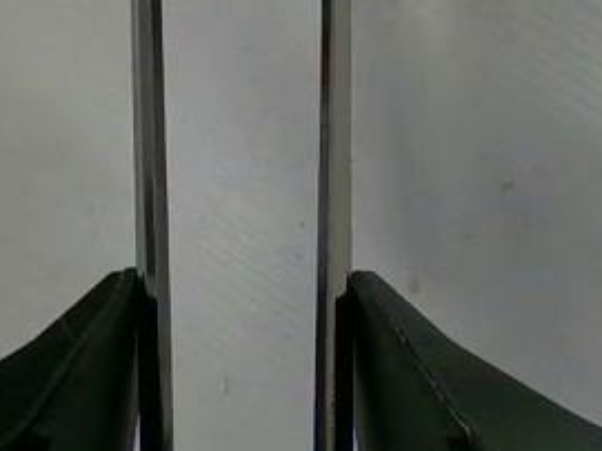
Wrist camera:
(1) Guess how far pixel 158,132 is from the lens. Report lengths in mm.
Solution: 279 millimeters.
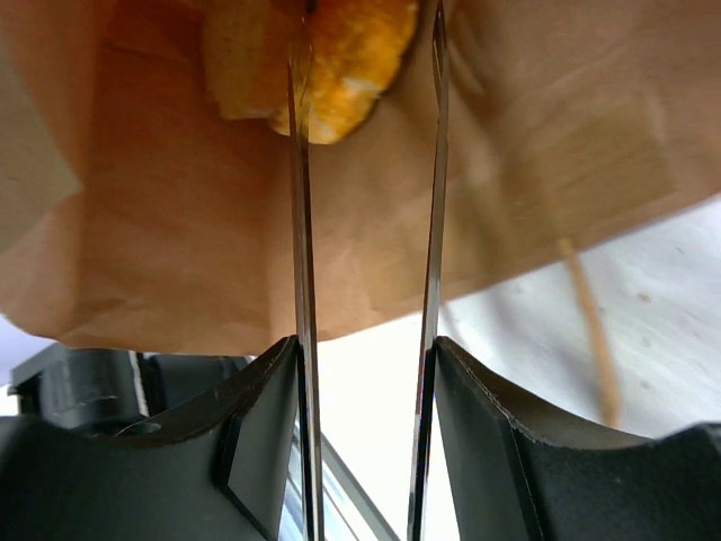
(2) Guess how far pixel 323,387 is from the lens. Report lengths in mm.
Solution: 305 millimeters.
